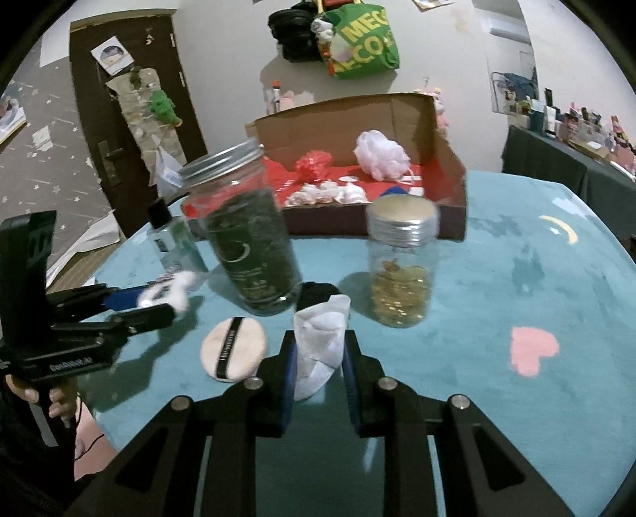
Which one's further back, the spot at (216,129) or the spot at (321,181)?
Between the spot at (216,129) and the spot at (321,181), the object deeper in the scene is the spot at (216,129).
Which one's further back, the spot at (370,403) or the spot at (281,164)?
Between the spot at (370,403) and the spot at (281,164), the object deeper in the scene is the spot at (281,164).
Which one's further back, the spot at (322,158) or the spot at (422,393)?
Between the spot at (322,158) and the spot at (422,393), the object deeper in the scene is the spot at (322,158).
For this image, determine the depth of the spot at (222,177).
The camera depth at the spot at (222,177) is 122 millimeters.
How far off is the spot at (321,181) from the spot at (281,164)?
The real-world distance between the spot at (281,164) and the spot at (321,181) is approximately 147 millimeters.
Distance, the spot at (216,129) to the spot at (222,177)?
From the spot at (216,129) to the spot at (222,177) it is 1605 millimeters.
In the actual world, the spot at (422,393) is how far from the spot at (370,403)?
Going straight from the spot at (422,393) to the spot at (370,403) covers 71 millimeters.
